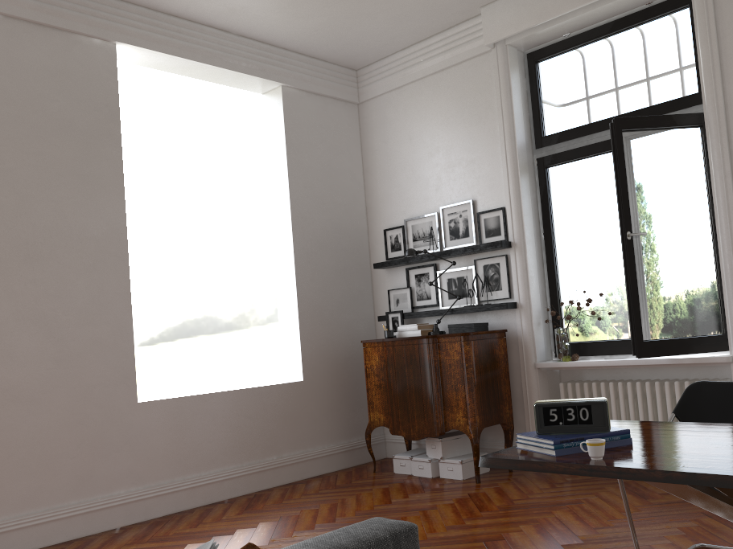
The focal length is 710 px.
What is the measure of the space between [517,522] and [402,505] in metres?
0.98

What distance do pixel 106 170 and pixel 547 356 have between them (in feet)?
12.8

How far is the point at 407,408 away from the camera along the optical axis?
19.9 feet

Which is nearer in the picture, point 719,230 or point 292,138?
point 719,230

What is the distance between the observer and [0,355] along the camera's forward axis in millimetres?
4715

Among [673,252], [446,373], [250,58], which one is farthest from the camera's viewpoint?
[250,58]

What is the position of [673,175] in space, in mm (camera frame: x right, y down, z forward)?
(2238, -721, 5222)

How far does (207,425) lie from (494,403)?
7.71 ft

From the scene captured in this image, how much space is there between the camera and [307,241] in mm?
6767

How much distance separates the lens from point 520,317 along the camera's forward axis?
6053mm

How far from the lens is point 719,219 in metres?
4.96

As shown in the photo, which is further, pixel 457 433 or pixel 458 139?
pixel 458 139

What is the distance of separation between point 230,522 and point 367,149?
3.97 meters

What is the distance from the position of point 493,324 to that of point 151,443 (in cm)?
302

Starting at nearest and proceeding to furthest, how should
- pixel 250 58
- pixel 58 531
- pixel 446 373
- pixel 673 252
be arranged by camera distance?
pixel 58 531 < pixel 673 252 < pixel 446 373 < pixel 250 58

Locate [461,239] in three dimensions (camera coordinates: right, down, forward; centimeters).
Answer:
(86, -31, 649)

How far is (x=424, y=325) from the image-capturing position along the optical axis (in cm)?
636

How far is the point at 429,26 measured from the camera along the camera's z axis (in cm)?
655

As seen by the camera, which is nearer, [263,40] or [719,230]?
[719,230]

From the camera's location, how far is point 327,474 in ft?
21.4

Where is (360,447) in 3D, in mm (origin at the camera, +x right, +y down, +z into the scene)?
(-55, 1688, 6914)

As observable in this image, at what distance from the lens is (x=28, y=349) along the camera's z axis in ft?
15.9

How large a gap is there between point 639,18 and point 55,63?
4445 mm
